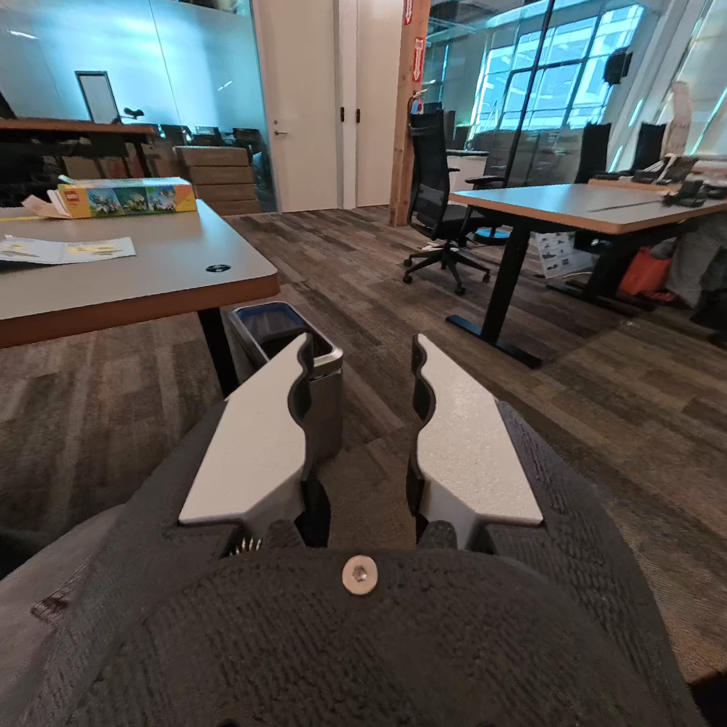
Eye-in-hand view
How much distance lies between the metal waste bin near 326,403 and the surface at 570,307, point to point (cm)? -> 191 centimeters.
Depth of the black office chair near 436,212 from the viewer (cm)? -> 192 centimeters.
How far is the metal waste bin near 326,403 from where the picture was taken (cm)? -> 87 centimeters.
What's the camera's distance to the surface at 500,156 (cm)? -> 497 centimeters.
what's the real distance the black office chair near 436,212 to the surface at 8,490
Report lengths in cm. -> 224 centimeters.
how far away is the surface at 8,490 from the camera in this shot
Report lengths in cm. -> 87 centimeters.
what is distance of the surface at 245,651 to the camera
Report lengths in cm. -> 4 centimeters.
